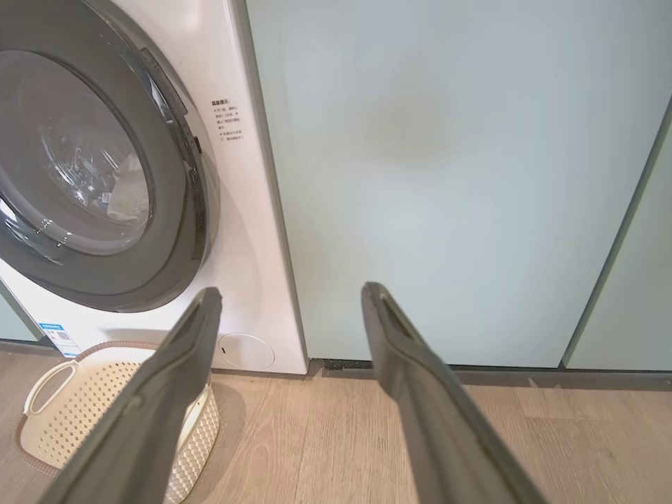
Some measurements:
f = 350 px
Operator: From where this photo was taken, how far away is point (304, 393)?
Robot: 25.3 inches
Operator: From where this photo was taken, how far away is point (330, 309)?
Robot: 21.3 inches
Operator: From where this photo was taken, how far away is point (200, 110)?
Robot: 14.8 inches
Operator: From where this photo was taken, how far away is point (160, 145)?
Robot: 14.5 inches
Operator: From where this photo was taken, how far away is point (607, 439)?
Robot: 22.0 inches
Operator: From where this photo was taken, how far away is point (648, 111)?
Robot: 14.2 inches
